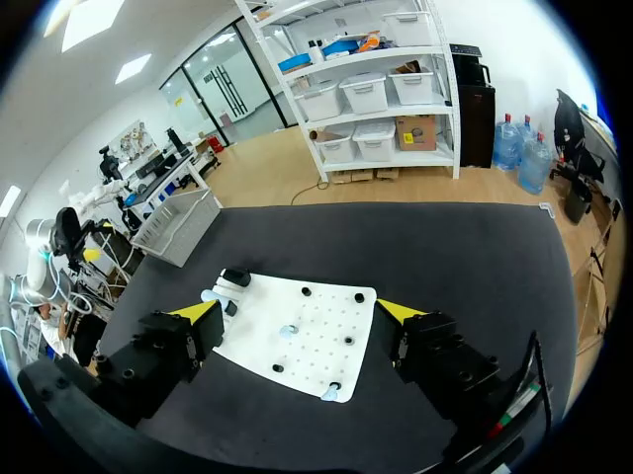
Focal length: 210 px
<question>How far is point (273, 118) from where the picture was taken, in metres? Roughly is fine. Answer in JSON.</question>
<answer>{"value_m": 3.4}</answer>
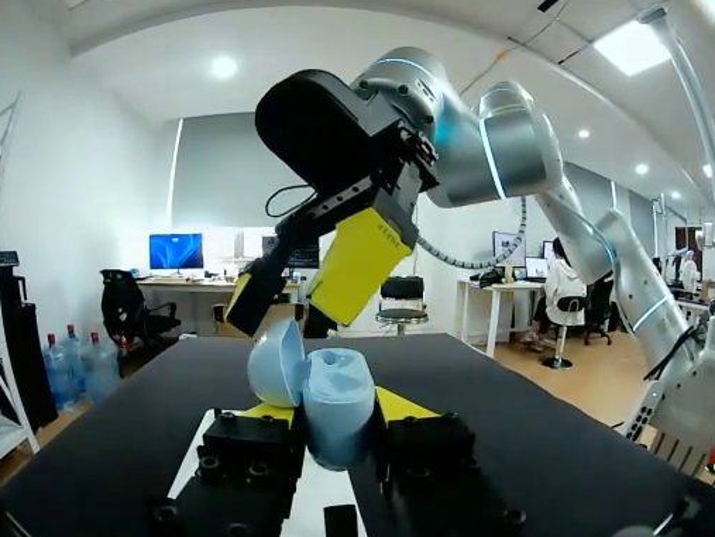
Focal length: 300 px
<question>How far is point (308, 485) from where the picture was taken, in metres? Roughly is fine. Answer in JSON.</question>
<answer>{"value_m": 0.2}</answer>
